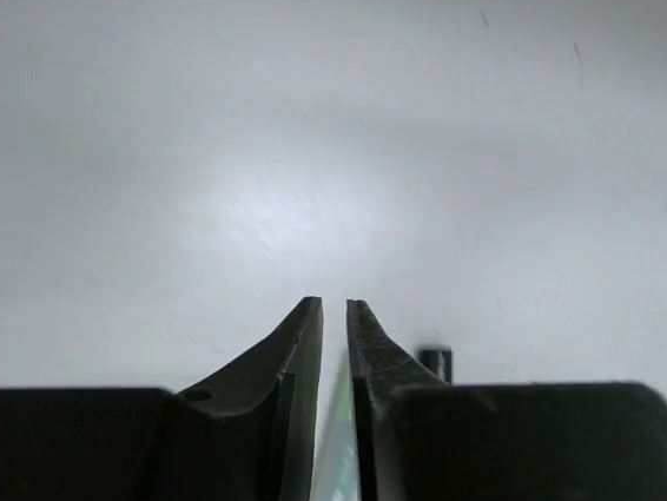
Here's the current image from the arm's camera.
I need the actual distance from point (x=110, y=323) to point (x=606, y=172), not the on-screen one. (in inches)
16.2 inches
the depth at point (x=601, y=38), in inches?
16.8 inches
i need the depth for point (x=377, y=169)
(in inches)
12.4 inches
